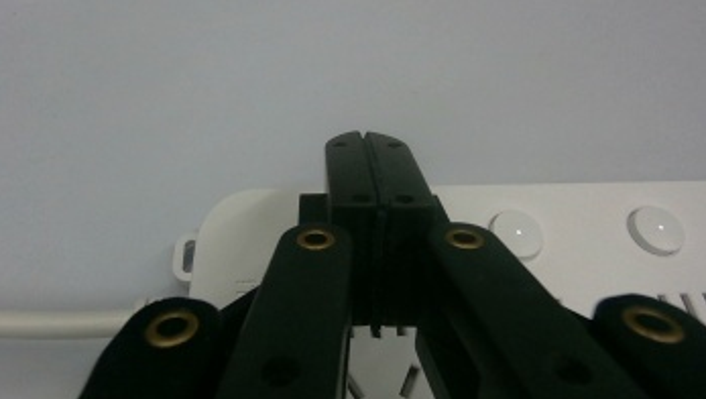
Please tell me the depth of point [552, 210] as seen from the camera.
=> Looks like 13.2 centimetres.
depth from camera for point [163, 33]
=> That's 19.8 centimetres.
Please compute the straight-line distance between point [249, 121] and point [662, 141].
=> Roughly 17.2 centimetres in a straight line.
distance camera point [662, 141]
=> The depth is 19.0 centimetres.
Of point [564, 163] and point [373, 39], which is a longer way from the camera?
=> Probably point [373, 39].
